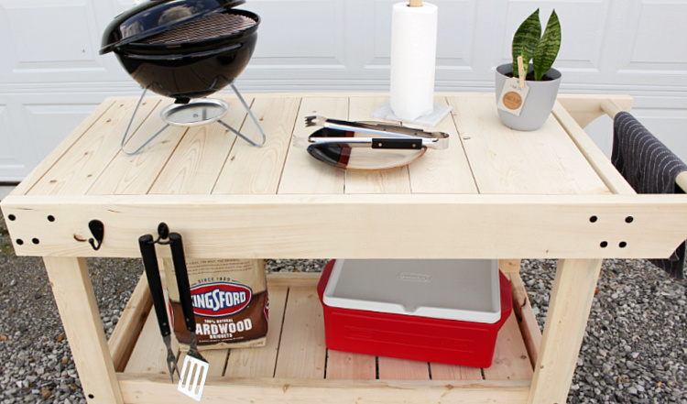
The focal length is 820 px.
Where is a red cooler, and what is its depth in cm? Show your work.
Pixel: (416, 309)
Edges: (322, 303), (509, 314)
Span in the image = √((509 − 322)² + (314 − 303)²) = 187 px
Physical span ≈ 52.9 cm
Distance = focal length × physical span ÷ span in the image = 820 × 52.9 ÷ 187 = 232.0 cm
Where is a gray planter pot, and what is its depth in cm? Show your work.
Pixel: (532, 101)
Edges: (504, 124), (559, 71)
Span in the image = √((559 − 504)² + (124 − 71)²) = 76 px
Physical span ≈ 19.5 cm
Distance = focal length × physical span ÷ span in the image = 820 × 19.5 ÷ 76 = 210.4 cm
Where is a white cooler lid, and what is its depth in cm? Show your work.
Pixel: (418, 287)
Edges: (328, 283), (498, 292)
Span in the image = √((498 − 328)² + (292 − 283)²) = 170 px
Physical span ≈ 48.6 cm
Distance = focal length × physical span ÷ span in the image = 820 × 48.6 ÷ 170 = 234.4 cm
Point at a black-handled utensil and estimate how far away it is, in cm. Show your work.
Pixel: (157, 297)
Edges: (146, 234), (173, 381)
Span in the image = √((173 − 146)² + (381 − 234)²) = 149 px
Physical span ≈ 34.8 cm
Distance = focal length × physical span ÷ span in the image = 820 × 34.8 ÷ 149 = 191.5 cm
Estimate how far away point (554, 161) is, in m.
2.010
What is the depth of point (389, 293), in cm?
231.5
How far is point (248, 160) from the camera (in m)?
2.024
